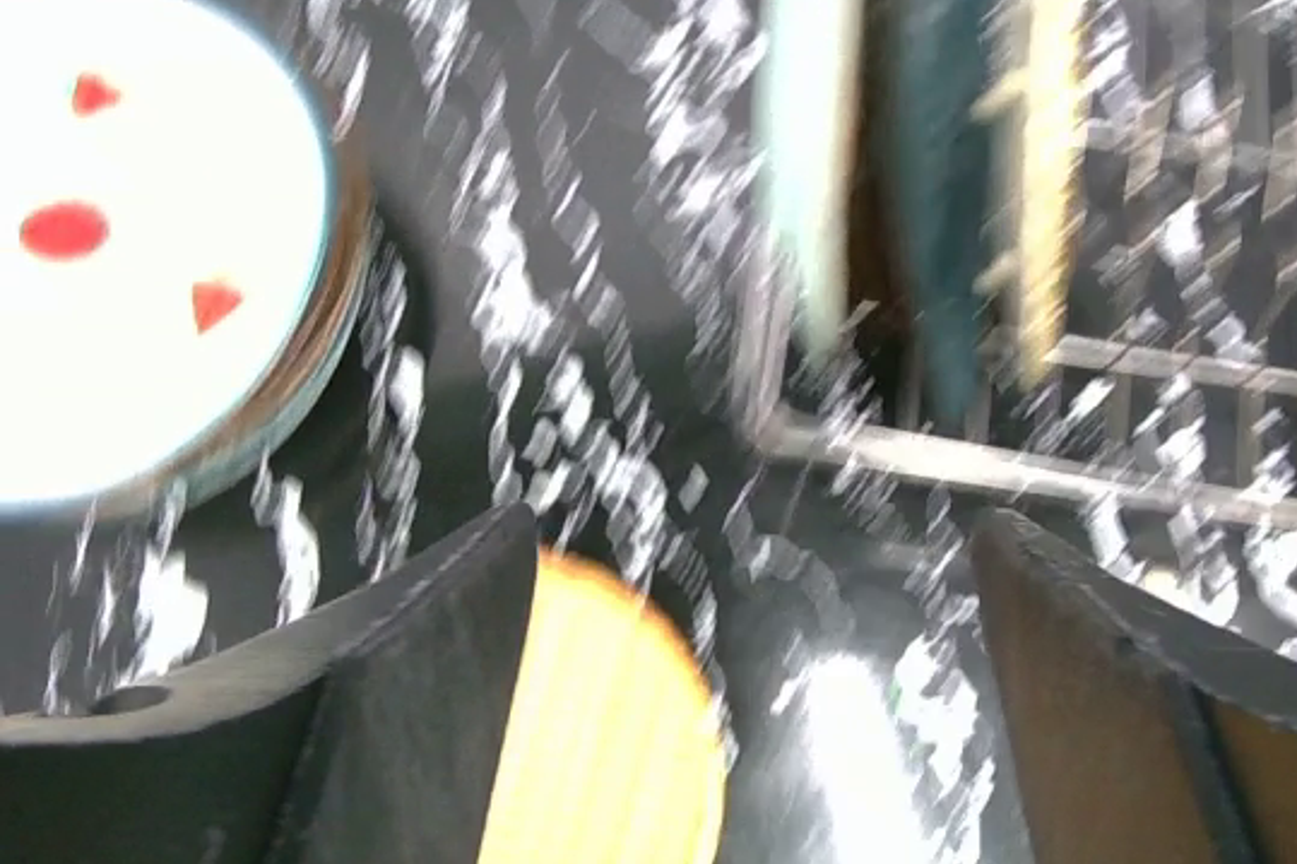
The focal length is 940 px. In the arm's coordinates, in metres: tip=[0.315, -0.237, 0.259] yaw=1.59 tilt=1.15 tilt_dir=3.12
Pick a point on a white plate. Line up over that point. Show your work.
White plate: at (140, 333)
Spot straight below the gripper: (714, 632)
Error right in the image ≈ -0.221 m
Error up in the image ≈ 0.104 m
Image right, in the arm's axes = (cos(yaw), sin(yaw)) = (cos(1.59), sin(1.59)) = (-0.019, 1.000)
Image up, in the arm's axes = (-sin(yaw), cos(yaw)) = (-1.000, -0.019)
Move = error right × image right + error up × image up = -0.221 × (-0.019, 1.000) + 0.104 × (-1.000, -0.019) = (-0.100, -0.223) m
Target = tip + move = (0.315, -0.237) + (-0.100, -0.223) = (0.215, -0.460) m
Distance to move = √((-0.100)² + (-0.223)²) = 0.244 m
Lined up to begin with (within 0.02 m)? 0.244 ≥ 0.02, so no
